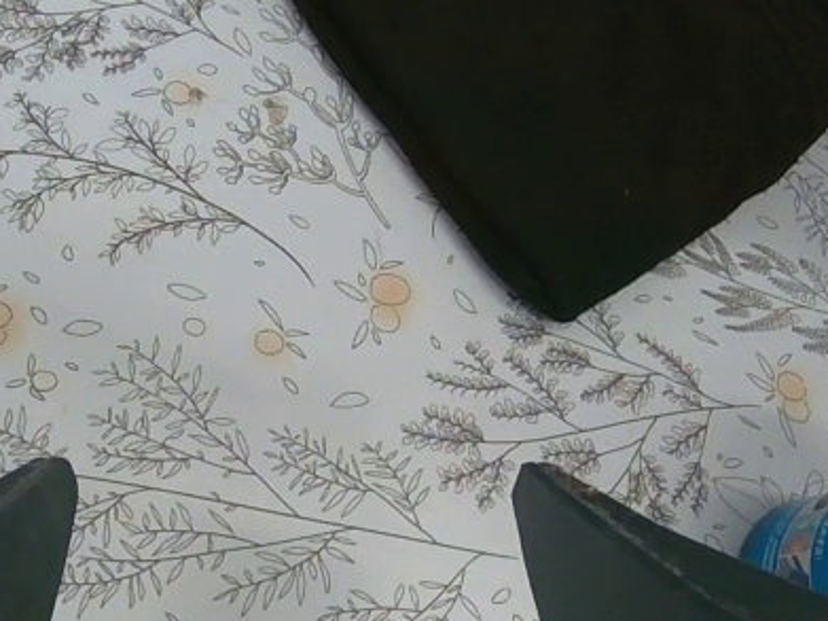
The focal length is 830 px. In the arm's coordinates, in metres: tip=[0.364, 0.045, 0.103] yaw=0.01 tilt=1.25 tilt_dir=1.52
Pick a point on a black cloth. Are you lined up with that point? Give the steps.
Black cloth: pixel (602, 54)
Where the gripper would land if lowered straight down: (239, 555)
Error right in the image ~ 0.112 m
Error up in the image ~ 0.166 m
Image right, in the arm's axes = (cos(yaw), sin(yaw)) = (cos(0.01), sin(0.01)) = (1.000, 0.010)
Image up, in the arm's axes = (-sin(yaw), cos(yaw)) = (-0.010, 1.000)
Move = error right * image right + error up * image up = 0.112 * (1.000, 0.010) + 0.166 * (-0.010, 1.000) = (0.110, 0.167) m
Goal = tip + move = (0.364, 0.045) + (0.110, 0.167) = (0.474, 0.212) m
Length of the move = sqrt(0.110**2 + 0.167**2) = 0.200 m
Lined up (within 0.02 m)? 0.200 >= 0.02, so no
